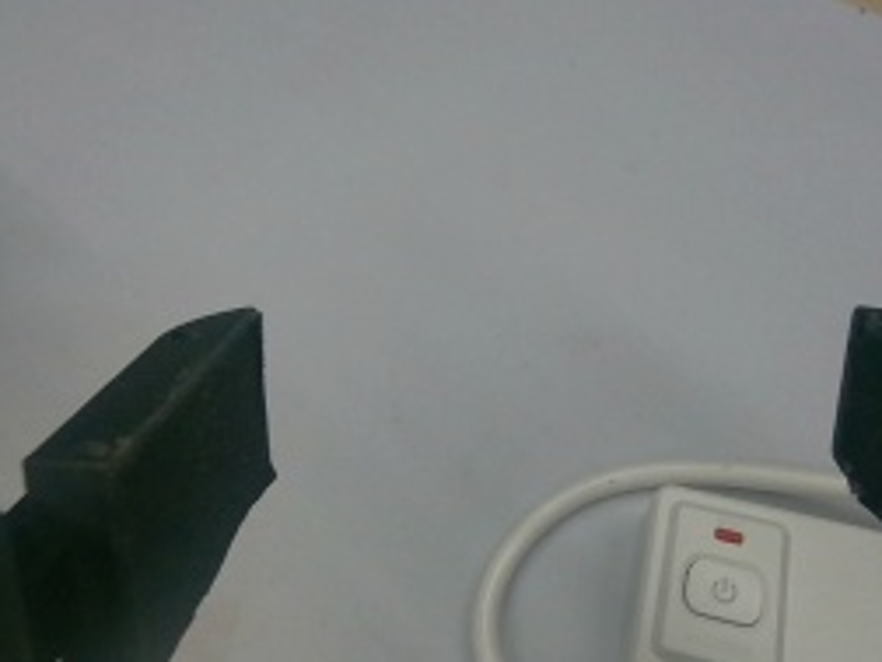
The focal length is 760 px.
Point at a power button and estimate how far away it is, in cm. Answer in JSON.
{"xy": [722, 583], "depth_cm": 17.8}
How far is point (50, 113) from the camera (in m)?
0.335
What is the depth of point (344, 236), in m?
0.282
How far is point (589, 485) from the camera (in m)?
0.213
